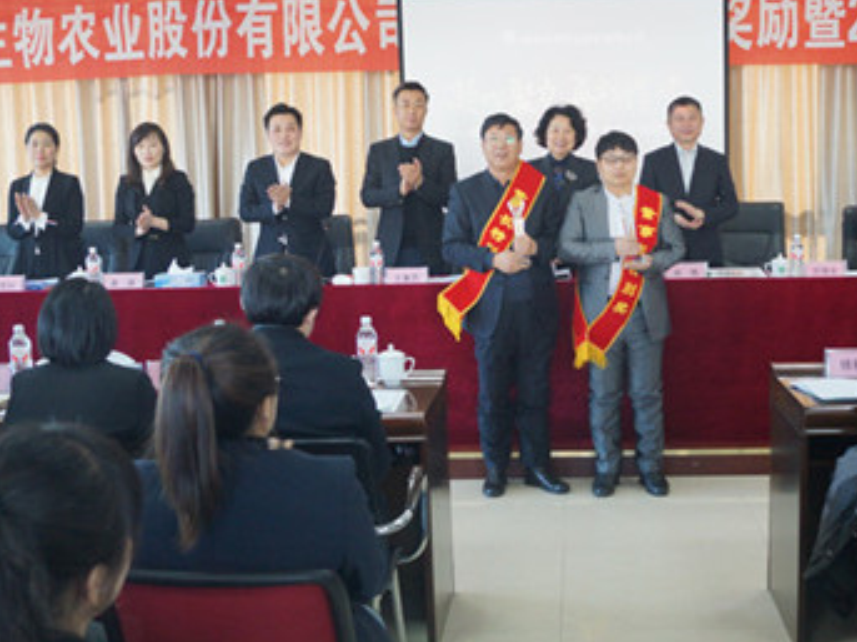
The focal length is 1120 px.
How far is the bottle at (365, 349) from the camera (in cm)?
386.1
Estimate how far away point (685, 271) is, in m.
5.889
